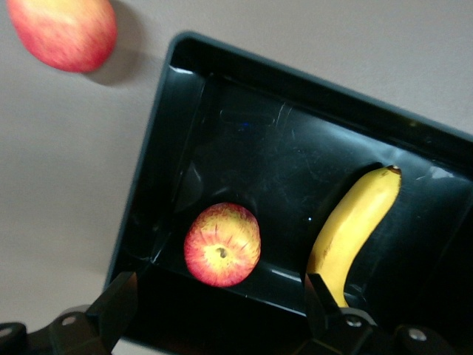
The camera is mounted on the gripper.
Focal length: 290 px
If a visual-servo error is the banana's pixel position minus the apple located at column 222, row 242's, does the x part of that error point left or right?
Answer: right
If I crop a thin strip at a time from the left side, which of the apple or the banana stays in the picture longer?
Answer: the banana
